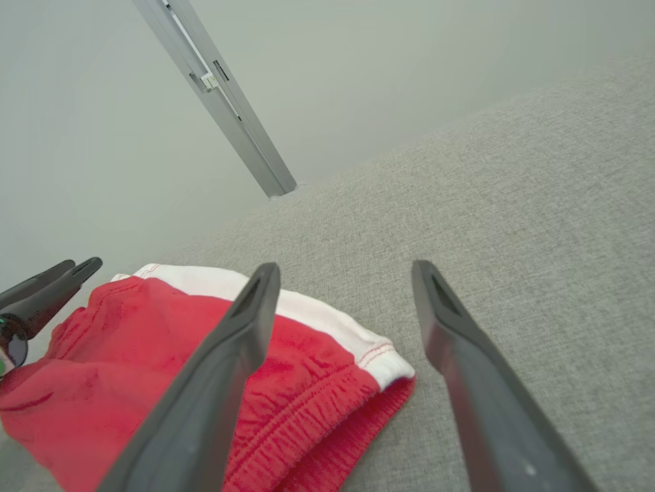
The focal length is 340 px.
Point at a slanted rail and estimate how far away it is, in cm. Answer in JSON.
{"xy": [217, 96], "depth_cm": 58.9}
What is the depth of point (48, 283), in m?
0.265
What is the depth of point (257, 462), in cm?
11.6
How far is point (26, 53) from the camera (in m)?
0.541
